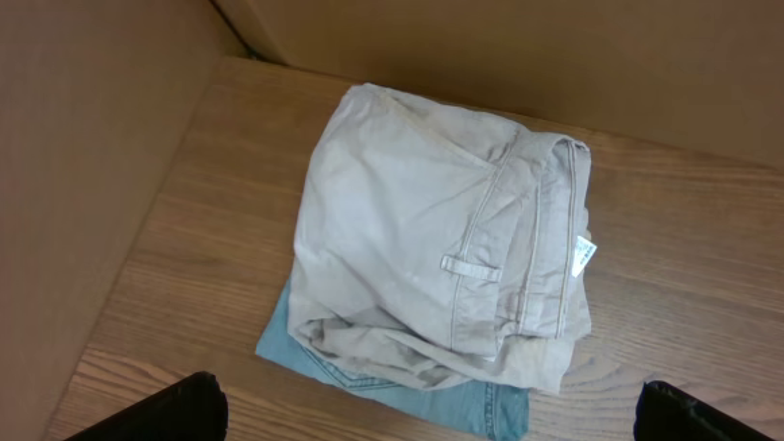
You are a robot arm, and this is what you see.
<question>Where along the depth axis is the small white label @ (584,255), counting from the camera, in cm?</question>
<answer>42.0 cm</answer>
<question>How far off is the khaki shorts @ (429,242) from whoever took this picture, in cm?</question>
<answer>40.1 cm</answer>
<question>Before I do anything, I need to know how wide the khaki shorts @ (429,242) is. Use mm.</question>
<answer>280 mm</answer>
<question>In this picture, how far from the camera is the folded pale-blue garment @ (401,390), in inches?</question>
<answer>15.7 in</answer>
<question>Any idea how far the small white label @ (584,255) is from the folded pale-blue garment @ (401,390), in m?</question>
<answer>0.214 m</answer>
